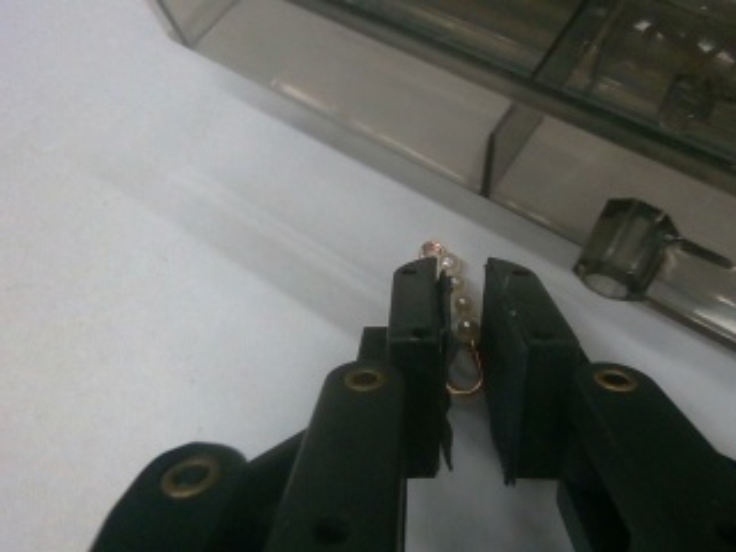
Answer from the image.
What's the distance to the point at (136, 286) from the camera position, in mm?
128 mm
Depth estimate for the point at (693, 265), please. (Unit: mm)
60 mm
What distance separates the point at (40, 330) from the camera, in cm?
12.6 cm
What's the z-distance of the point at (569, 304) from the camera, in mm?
112 mm
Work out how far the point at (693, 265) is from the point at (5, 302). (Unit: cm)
14.8 cm
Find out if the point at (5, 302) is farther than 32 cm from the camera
No
